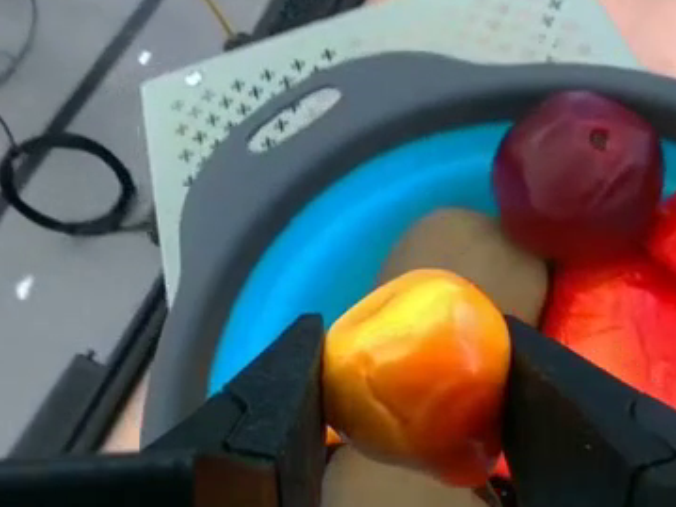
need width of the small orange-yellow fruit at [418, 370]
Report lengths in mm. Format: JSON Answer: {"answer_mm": 26}
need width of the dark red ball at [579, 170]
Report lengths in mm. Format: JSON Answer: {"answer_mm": 44}
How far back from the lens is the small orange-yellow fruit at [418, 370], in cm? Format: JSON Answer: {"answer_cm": 8.3}
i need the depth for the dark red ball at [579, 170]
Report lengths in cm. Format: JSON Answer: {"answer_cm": 15.6}
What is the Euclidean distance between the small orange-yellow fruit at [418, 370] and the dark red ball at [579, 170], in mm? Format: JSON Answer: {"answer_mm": 94}
